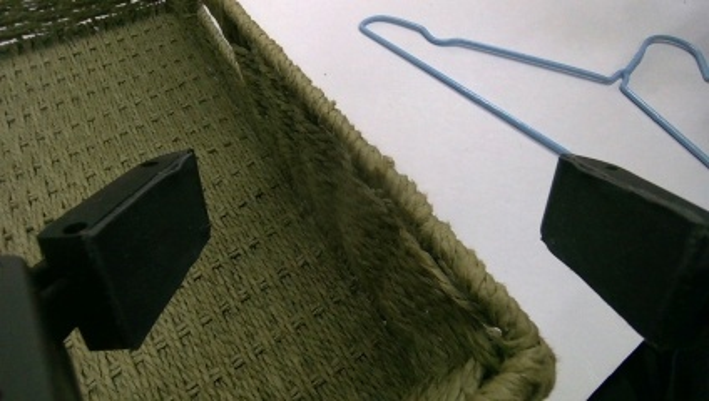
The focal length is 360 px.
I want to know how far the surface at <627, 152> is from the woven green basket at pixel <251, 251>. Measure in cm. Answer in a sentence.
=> Taking depth into account, the surface at <627, 152> and the woven green basket at pixel <251, 251> are 26.7 centimetres apart.
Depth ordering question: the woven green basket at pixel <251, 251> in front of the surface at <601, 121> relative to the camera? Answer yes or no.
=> yes
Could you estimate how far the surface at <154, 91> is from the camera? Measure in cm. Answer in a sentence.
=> The camera's distance to the surface at <154, 91> comes out to 26.7 centimetres.
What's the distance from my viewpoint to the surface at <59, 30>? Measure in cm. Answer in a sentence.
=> The distance from the camera to the surface at <59, 30> is 29.8 centimetres.
